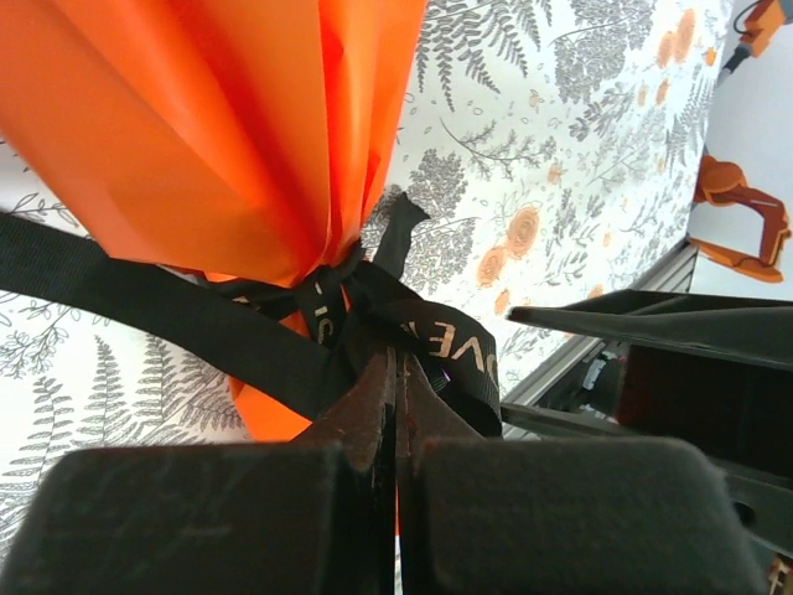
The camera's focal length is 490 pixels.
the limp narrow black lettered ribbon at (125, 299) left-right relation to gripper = left
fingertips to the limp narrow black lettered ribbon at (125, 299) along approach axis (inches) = 1.2
